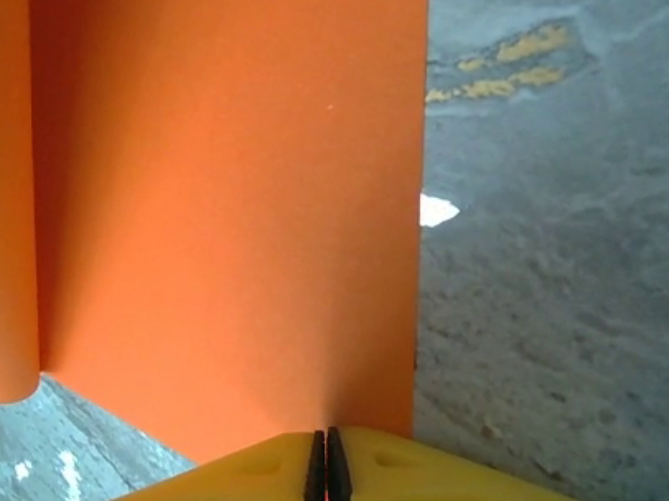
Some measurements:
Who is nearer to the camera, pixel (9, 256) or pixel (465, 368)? That's pixel (465, 368).
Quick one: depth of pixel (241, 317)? Looks like 9.7 cm.
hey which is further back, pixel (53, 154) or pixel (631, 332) I'd go with pixel (53, 154).
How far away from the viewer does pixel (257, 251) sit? It's 8.9 cm away.
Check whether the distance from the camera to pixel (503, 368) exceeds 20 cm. No.
